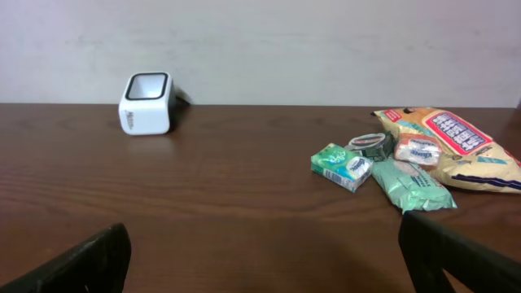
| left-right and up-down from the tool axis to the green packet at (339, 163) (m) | 0.112 right; 0.107 down |
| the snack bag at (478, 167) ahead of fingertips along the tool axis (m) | 0.213 |
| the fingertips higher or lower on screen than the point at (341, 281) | higher |
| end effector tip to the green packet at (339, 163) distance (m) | 0.300 |
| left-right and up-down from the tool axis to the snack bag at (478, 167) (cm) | 27.1 right; 8.8 down |
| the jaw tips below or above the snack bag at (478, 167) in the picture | below |
